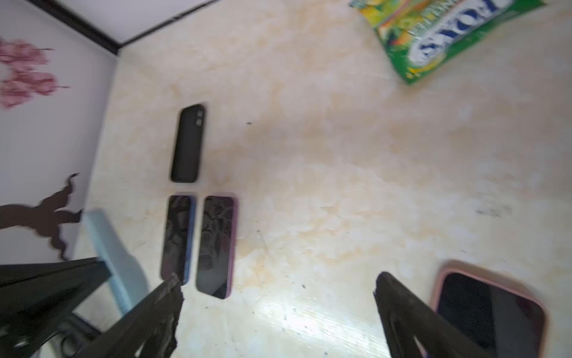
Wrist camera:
### If a waterline drawn on the image rose steadily from its bottom edge, which of the pink-edged phone @ (489, 306) or the blue-edged phone @ (179, 225) would it reach first?
the pink-edged phone

### If I poke the pink-edged phone @ (489, 306) on its left side, will it slide toward the centre of the photo?
no

### Measuring in pixels up from the bottom edge of the photo, is the blue-edged phone @ (179, 225) at a lesser height than the pink-edged phone @ (489, 306)?
no

### If the robot turned its wrist camera as little as possible so that the blue-edged phone @ (179, 225) ended up dead centre, would it turn right or left?
left

### Pushing the candy bag @ (424, 30) from its left side in the image, would it travel toward the edge or the middle of the photo?
the edge

### Sweeping your eyes right to left across the picture, which one do you see second, the pink-edged phone @ (489, 306) or the blue-edged phone @ (179, 225)?
the blue-edged phone

